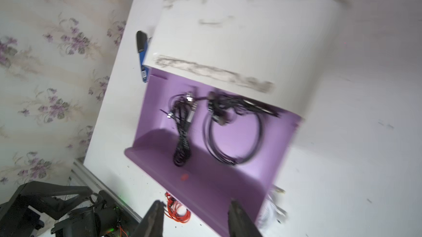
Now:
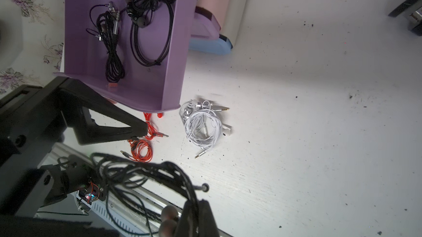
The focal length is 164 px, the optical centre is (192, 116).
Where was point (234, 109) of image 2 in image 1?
[290, 194]
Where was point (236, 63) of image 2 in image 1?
[296, 145]
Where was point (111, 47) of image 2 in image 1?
[183, 132]
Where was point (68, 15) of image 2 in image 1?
[145, 97]
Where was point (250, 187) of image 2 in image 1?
out of view
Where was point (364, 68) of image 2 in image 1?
out of view
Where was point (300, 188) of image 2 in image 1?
out of view
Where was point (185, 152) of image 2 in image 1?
hidden
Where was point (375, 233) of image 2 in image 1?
out of view
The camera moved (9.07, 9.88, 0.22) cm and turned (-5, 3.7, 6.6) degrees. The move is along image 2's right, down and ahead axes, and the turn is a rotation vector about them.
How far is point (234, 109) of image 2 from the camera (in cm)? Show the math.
In image 1: (290, 194)
Lens distortion: small, but non-square pixels can throw off triangulation
Estimated depth ≈ 31.8 cm
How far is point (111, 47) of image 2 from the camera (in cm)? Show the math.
In image 1: (183, 132)
Lens distortion: small, but non-square pixels can throw off triangulation
Estimated depth ≈ 24.0 cm
